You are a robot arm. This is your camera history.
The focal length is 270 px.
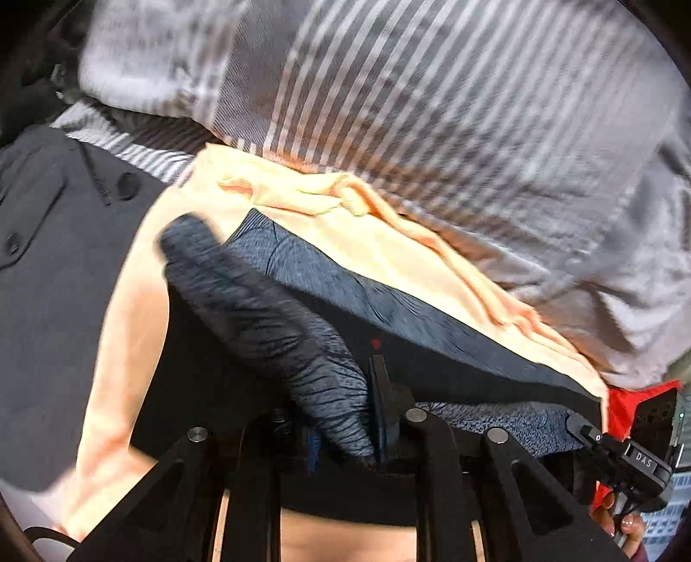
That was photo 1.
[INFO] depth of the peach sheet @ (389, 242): 225 millimeters
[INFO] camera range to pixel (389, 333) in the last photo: 195 millimeters
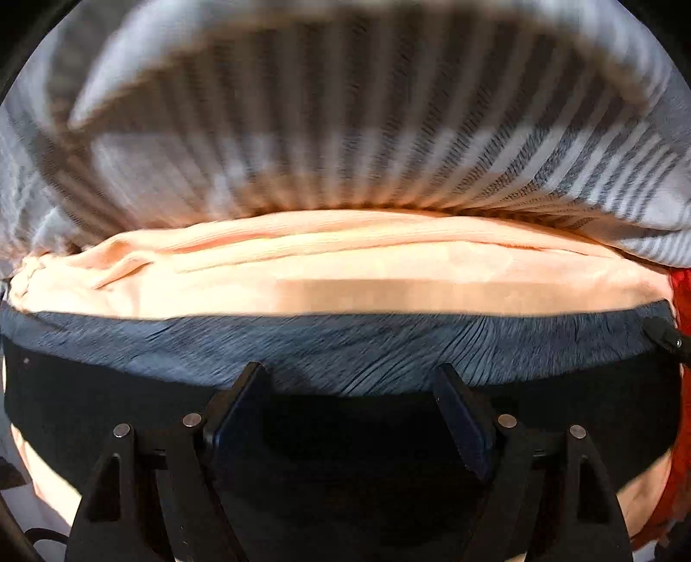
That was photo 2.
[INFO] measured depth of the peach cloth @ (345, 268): 133 millimeters
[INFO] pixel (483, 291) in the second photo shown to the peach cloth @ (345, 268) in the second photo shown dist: 75 millimeters
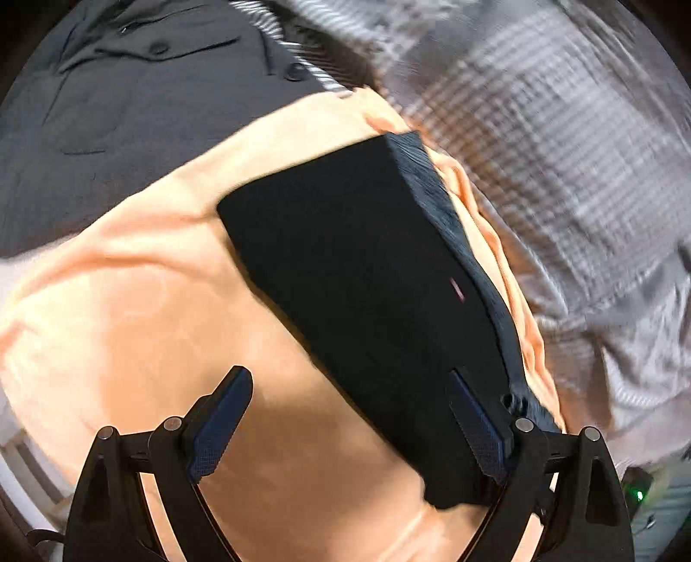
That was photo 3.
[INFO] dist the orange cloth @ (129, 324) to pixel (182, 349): 36 millimeters
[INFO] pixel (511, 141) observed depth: 220 millimeters
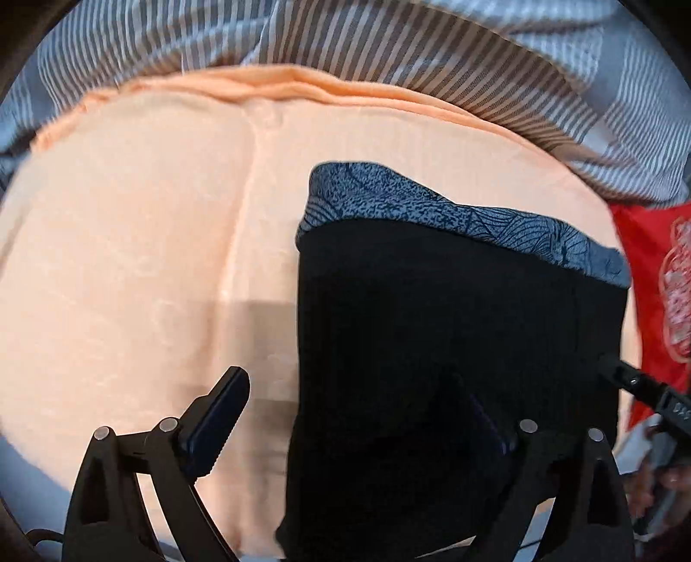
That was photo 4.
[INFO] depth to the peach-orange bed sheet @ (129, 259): 152 millimeters
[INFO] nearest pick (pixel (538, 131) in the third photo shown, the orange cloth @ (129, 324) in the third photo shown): the orange cloth @ (129, 324) in the third photo shown
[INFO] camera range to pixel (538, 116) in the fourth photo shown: 195 millimeters
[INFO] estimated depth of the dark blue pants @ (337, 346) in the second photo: 130 millimeters
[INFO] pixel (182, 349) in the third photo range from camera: 130 millimeters
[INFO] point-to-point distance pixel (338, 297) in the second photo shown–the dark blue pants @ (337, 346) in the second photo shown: 24 millimeters
